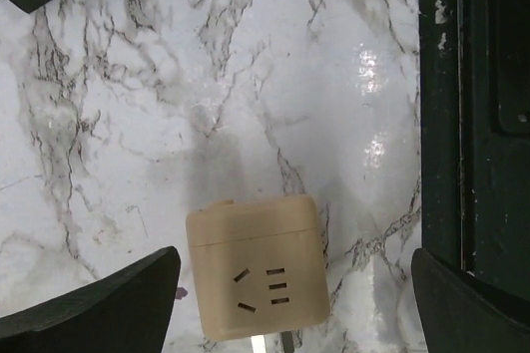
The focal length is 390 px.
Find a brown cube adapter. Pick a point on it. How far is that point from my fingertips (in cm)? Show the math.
Where the fingertips would meet: pixel (294, 257), depth ~ 14.9 cm
Brown cube adapter: pixel (255, 250), depth ~ 16.3 cm
Ahead = object depth - fingertip depth = 16.3 - 14.9 = 1.4 cm
Right of the fingertips ~ -1.7 cm
Down from the fingertips ~ -0.1 cm
Straight-line distance = sqrt(ahead**2 + right**2 + down**2) = sqrt(1.4**2 + (-1.7)**2 + (-0.1)**2) = 2.2 cm
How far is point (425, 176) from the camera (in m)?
0.229
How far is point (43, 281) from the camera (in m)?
0.213
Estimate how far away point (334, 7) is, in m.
0.220
